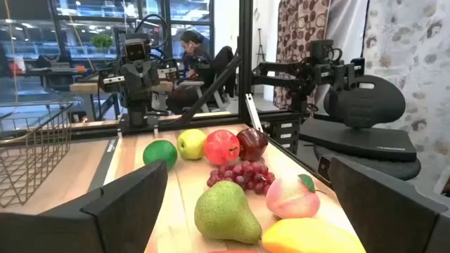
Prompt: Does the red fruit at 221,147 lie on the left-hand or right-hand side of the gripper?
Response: That's left.

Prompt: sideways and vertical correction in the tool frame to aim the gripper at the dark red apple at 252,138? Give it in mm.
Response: Go 48mm right and 151mm down.

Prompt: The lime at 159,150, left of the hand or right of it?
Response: Confirmed: left.

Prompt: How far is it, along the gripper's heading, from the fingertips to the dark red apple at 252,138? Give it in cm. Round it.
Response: The dark red apple at 252,138: 41cm.

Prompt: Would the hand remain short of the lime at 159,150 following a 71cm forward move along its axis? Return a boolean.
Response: False

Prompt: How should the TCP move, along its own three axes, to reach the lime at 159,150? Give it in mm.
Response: It's 154mm left, 152mm down and 342mm forward in the gripper's frame.

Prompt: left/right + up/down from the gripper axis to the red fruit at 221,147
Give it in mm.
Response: Move the gripper 25mm left and 153mm down.

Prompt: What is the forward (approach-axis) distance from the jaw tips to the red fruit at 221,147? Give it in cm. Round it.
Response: I'd say 36cm.

